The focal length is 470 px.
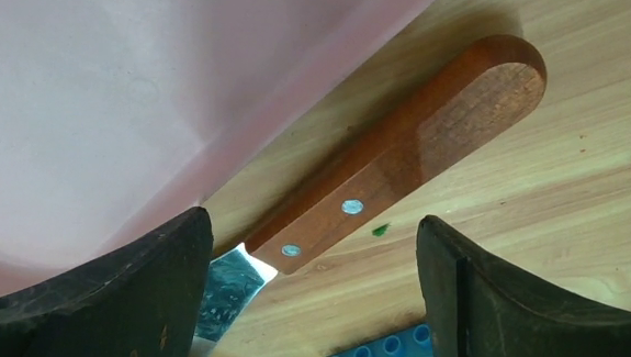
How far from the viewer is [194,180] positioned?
164 millimetres

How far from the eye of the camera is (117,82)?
139mm

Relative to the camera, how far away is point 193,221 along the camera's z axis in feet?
0.425

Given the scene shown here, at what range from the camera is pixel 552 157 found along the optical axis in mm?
166

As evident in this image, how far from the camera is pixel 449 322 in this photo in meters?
0.108

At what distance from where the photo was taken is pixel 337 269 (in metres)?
0.201

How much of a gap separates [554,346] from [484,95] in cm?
8.0

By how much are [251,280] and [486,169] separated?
102mm

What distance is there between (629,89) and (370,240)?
0.344ft

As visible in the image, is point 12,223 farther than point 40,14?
Yes

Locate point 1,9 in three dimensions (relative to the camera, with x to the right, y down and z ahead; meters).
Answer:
(-0.082, -0.044, 0.123)

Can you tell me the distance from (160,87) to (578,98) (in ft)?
0.434

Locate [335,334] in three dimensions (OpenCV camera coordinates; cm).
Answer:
(1.0, 7.6, 23.4)

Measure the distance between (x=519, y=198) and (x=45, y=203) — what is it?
17.4 centimetres

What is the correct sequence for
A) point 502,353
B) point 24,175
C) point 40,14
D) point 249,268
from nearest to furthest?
point 502,353 < point 40,14 < point 24,175 < point 249,268

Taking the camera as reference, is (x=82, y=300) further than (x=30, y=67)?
No

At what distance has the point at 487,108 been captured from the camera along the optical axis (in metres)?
0.127

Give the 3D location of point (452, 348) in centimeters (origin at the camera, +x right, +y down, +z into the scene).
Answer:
(3.0, 3.8, 10.4)

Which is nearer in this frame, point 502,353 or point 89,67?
point 502,353

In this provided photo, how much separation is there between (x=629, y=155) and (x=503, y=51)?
3.29 inches

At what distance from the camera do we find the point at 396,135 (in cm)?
13.7

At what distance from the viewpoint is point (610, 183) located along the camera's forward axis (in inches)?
6.88

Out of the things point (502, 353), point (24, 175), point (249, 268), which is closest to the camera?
point (502, 353)
